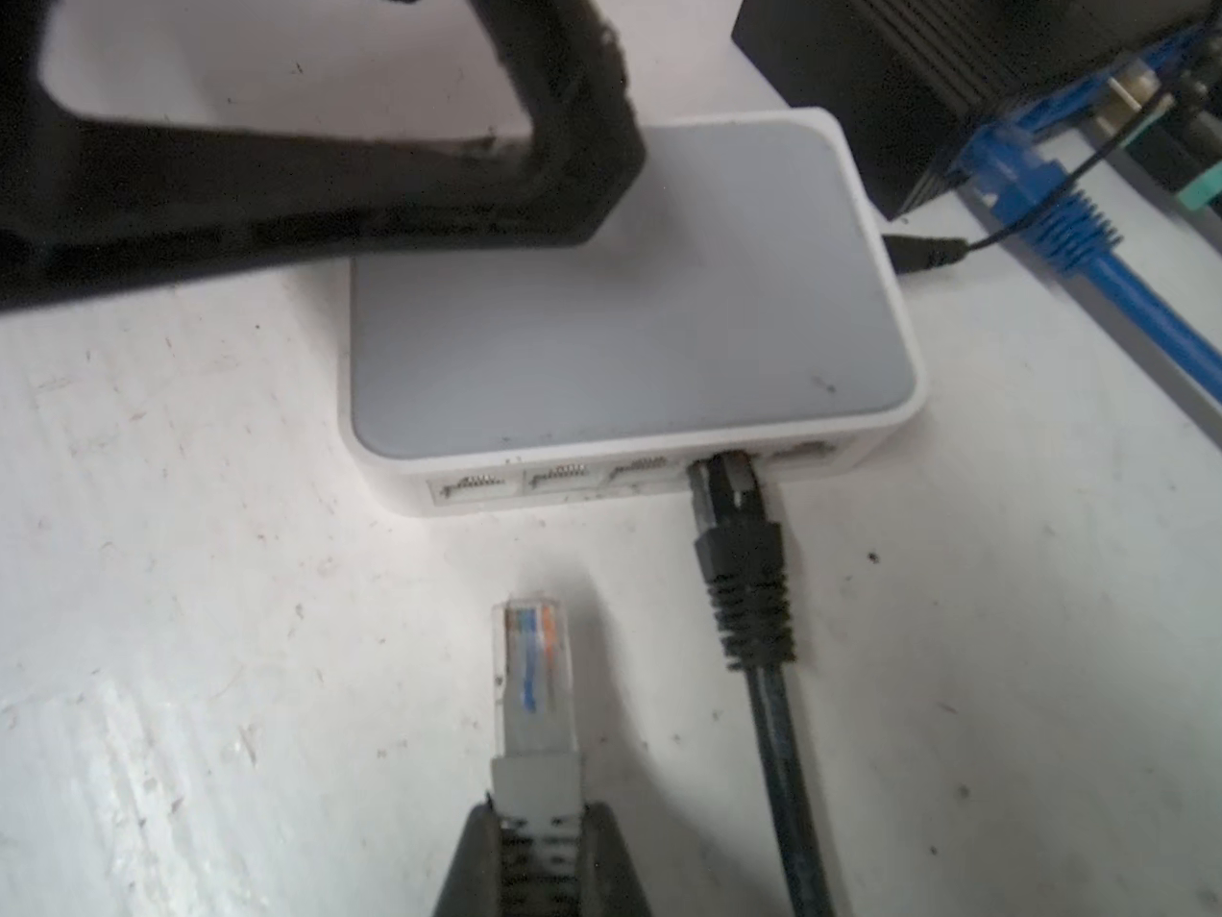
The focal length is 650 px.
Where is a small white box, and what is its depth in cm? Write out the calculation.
Position in the image: (547, 376)
Opposite edges: (347, 348), (896, 280)
Size in the image = √((896 - 347)² + (348 - 280)²) = 553 px
Real size ≈ 10.2 cm
Depth = focal length · real size / size in the image = 650 · 10.2 / 553 = 12.0 cm
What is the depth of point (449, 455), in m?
0.106
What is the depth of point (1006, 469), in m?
0.133
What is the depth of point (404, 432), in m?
0.107
